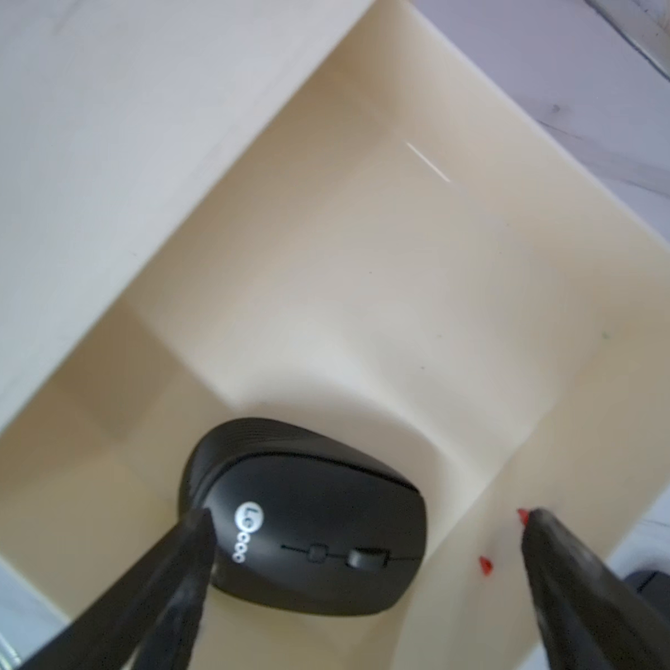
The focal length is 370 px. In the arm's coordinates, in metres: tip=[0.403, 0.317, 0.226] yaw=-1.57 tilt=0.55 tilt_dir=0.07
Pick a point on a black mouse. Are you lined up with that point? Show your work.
Black mouse: pixel (320, 517)
Spot straight below the gripper: (375, 468)
Offset right in the picture ≈ -0.020 m
Offset up in the picture ≈ -0.015 m
Picture right, in the arm's axes = (cos(yaw), sin(yaw)) = (cos(-1.57), sin(-1.57)) = (0.001, -1.000)
Picture up, in the arm's axes = (-sin(yaw), cos(yaw)) = (1.000, 0.001)
Move = offset right × picture right + offset up × picture up = -0.020 × (0.001, -1.000) + (-0.015) × (1.000, 0.001) = (-0.015, 0.020) m
Target = tip + move = (0.403, 0.317) + (-0.015, 0.020) = (0.388, 0.337) m
Length of the move = √((-0.015)² + 0.020²) = 0.025 m
Lined up (within 0.02 m)? 0.025 ≥ 0.02, so no
